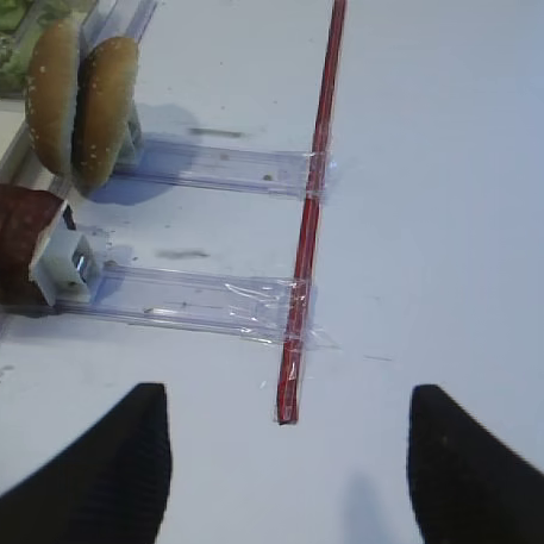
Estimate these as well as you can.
Do I correct left or right to get aligned with the red strip at (312, 208)?
Answer: Pretty sure it's right.
Is the gripper going to be short of the red strip at (312, 208) even after moving 0.1 metres in the direction it points? Return a boolean.
Answer: true
